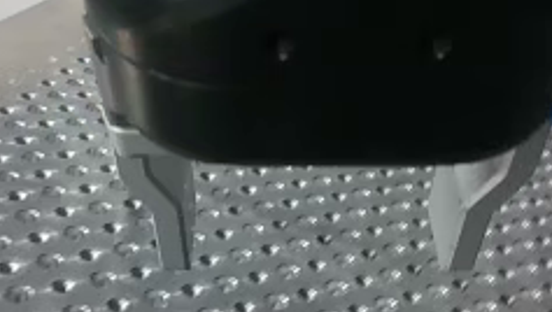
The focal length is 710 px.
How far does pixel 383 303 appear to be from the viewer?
27.5cm

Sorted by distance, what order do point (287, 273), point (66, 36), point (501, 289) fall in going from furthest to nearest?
point (66, 36), point (501, 289), point (287, 273)

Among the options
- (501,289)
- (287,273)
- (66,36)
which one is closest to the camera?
(287,273)

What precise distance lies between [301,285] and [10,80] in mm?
193

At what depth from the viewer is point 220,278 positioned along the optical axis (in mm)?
263

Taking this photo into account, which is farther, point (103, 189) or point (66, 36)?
point (66, 36)

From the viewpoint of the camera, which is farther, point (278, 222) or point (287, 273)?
point (278, 222)

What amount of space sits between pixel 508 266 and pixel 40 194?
20.5 cm

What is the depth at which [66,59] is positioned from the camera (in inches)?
15.79

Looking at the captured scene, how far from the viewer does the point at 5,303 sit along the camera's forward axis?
0.224m

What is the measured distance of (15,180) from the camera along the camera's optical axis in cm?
28.6

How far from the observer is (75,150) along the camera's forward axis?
318 mm

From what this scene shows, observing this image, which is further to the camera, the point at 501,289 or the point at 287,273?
the point at 501,289

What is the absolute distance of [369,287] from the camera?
27.9 centimetres

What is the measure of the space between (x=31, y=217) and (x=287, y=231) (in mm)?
104

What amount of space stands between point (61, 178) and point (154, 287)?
0.077m

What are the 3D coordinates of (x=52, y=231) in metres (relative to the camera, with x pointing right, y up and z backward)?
(-0.084, -0.028, -0.263)

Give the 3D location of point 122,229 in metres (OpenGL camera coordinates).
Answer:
(-0.060, -0.029, -0.275)

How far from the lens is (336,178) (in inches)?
13.91

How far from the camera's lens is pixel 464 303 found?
284 mm

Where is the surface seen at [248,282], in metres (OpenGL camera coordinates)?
(-0.011, -0.048, -0.264)

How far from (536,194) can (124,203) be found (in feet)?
0.745

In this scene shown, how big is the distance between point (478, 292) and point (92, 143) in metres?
0.184
